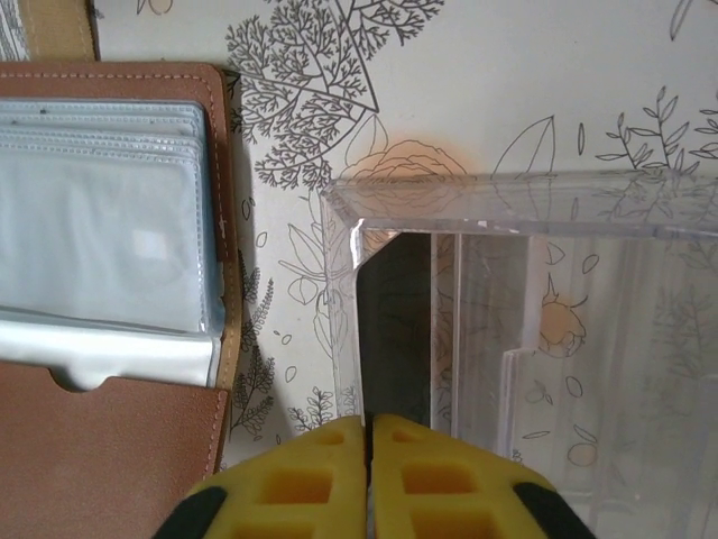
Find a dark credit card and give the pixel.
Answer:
[395, 326]

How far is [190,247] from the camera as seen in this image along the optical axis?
0.126 metres

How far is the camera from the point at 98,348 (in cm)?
14.6

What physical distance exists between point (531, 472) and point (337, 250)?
0.084 meters

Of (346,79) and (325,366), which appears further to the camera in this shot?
(325,366)

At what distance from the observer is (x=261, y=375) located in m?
0.154

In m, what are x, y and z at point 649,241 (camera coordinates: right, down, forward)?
(0.078, -0.007, 0.118)

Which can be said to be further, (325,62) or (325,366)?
(325,366)

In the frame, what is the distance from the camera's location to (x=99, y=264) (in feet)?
0.442

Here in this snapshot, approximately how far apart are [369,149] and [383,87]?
1.7 cm

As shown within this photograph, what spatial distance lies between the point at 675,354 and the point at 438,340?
0.069 meters

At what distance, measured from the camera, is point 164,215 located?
0.125 meters

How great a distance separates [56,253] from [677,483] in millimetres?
211

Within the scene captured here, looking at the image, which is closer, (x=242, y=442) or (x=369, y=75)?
(x=369, y=75)

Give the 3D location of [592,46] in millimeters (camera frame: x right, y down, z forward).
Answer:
(57, -55, 106)

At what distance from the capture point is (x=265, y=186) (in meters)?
0.132

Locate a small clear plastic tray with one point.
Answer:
(561, 191)

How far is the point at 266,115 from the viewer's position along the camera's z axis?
0.411ft

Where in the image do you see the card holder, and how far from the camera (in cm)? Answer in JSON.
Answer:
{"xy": [112, 449], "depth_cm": 13.9}

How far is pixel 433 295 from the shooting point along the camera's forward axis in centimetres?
13.2
